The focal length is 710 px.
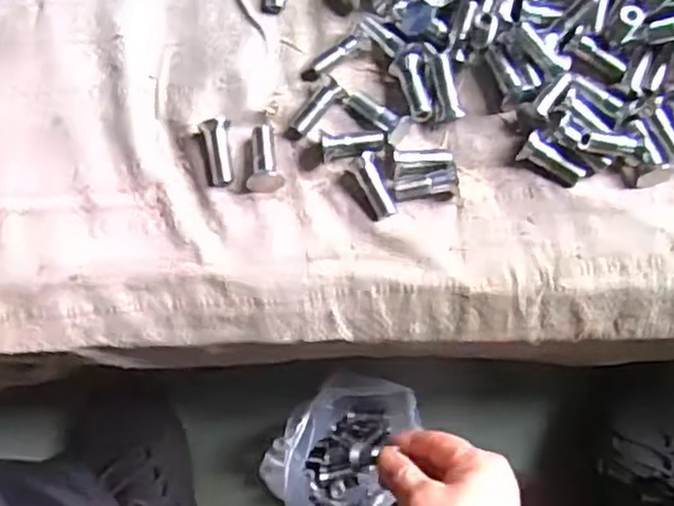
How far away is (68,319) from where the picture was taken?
0.380m

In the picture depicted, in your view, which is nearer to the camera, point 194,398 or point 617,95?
point 617,95

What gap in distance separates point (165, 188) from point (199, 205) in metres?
0.022

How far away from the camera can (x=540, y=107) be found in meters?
0.386

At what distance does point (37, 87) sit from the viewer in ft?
1.344

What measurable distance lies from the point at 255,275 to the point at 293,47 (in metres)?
0.138

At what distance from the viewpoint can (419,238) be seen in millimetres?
380

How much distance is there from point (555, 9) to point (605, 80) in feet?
0.159

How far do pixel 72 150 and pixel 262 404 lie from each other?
32.9cm

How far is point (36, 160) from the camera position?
0.399m

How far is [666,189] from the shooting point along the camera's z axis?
38.4cm

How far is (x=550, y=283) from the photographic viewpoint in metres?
0.375

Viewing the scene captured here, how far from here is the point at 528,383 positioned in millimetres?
656

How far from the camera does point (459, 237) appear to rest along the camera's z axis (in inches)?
14.94

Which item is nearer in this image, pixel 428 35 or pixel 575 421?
pixel 428 35

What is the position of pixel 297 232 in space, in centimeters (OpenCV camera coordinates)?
(-2.1, -1.1, 38.3)

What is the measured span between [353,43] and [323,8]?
0.035 meters

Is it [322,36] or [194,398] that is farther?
[194,398]

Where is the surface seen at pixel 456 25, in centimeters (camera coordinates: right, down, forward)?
(6.8, -12.8, 40.3)

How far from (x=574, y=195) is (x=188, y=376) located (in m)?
0.408

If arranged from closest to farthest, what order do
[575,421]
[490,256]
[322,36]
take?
[490,256] < [322,36] < [575,421]

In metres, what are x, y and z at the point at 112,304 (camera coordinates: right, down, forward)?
(-0.119, 0.027, 0.380)

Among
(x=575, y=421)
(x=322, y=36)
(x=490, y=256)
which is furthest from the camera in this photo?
(x=575, y=421)
